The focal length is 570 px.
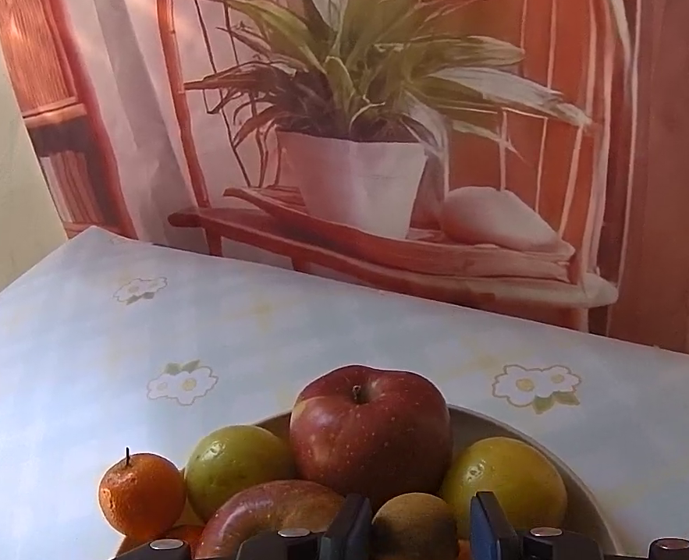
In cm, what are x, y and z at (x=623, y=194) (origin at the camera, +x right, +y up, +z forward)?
(18.7, 6.4, 36.4)

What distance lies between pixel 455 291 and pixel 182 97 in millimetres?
320

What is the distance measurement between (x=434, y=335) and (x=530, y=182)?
5.52 inches

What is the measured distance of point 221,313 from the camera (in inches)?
15.48

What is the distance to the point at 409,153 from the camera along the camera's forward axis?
0.433m

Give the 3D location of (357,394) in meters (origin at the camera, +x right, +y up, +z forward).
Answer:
(0.005, -0.042, 0.215)

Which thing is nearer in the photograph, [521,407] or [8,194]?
[521,407]

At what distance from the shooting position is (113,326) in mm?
408

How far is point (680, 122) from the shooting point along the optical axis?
0.318 meters

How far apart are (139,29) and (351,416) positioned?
18.67 inches

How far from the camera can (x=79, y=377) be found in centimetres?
36.2

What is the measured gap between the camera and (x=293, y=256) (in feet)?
1.877

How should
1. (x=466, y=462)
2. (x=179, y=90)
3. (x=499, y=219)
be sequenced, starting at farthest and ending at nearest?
(x=179, y=90)
(x=499, y=219)
(x=466, y=462)

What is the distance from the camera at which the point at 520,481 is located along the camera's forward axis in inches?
7.21

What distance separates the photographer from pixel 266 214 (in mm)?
570

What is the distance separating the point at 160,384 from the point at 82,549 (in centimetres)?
11.7

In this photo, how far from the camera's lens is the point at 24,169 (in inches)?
35.54

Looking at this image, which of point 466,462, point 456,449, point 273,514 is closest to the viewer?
point 273,514

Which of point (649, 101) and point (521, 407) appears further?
point (649, 101)

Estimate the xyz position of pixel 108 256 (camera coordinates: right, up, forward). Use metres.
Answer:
(-0.223, 0.028, 0.519)

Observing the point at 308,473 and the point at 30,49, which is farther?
the point at 30,49

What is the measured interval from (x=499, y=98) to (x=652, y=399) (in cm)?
22.1

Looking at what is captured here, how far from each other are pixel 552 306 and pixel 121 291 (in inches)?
13.56
